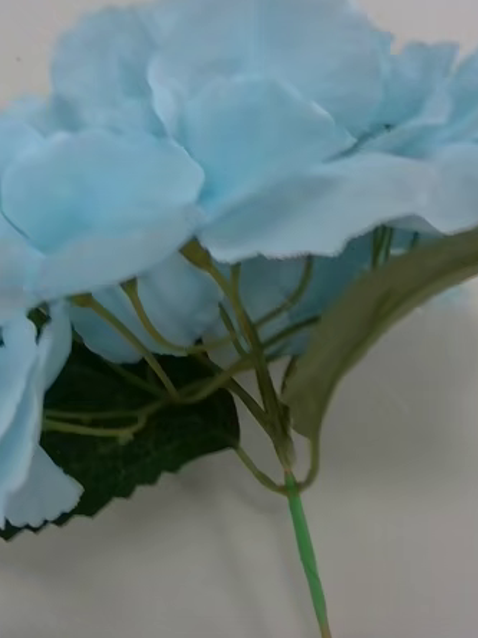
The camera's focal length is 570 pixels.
farther target (the spot at pixel 266,0, the spot at pixel 307,624) = the spot at pixel 307,624
farther target (the spot at pixel 168,620, the spot at pixel 181,121) = the spot at pixel 168,620
farther target (the spot at pixel 216,127, the spot at pixel 451,602) = the spot at pixel 451,602
